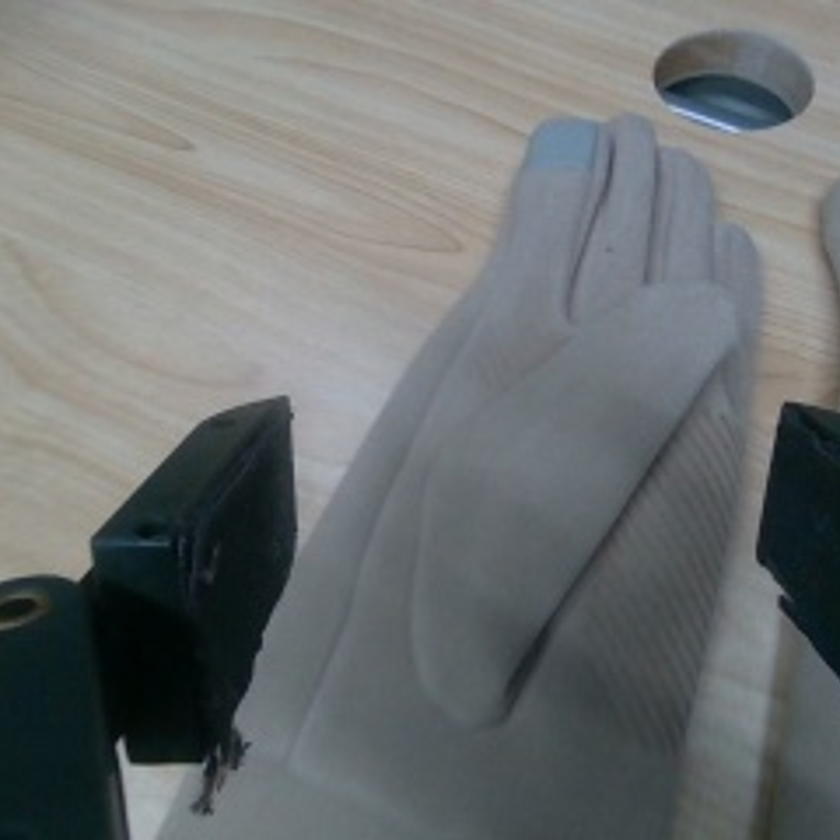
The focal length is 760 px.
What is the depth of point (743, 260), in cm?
20.2
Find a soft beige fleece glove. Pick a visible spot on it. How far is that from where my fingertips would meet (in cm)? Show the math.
Where the fingertips would meet: pixel (513, 477), depth ≈ 11.2 cm
Soft beige fleece glove: pixel (467, 705), depth ≈ 14.1 cm
Ahead = object depth − fingertip depth = 14.1 − 11.2 = 2.9 cm
Right of the fingertips ≈ -0.6 cm
Down from the fingertips ≈ 4.5 cm
Distance = √(ahead² + right² + down²) = √(2.9² + (-0.6)² + 4.5²) = 5.4 cm
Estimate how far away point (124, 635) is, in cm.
6.5
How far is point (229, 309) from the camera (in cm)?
20.8
